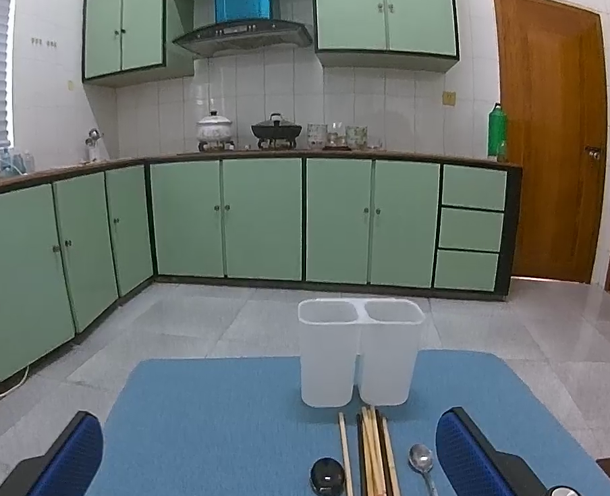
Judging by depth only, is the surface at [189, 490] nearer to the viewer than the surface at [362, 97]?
Yes
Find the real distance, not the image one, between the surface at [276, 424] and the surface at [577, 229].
Around 9.5 feet
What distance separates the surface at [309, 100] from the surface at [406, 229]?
Around 3.5 feet
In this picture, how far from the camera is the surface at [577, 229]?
Around 8.2 feet
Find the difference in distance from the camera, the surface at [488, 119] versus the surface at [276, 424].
Around 6.5 feet
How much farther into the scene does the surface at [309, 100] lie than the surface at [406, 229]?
Around 1.3 feet
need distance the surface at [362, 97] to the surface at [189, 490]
Around 8.4 feet
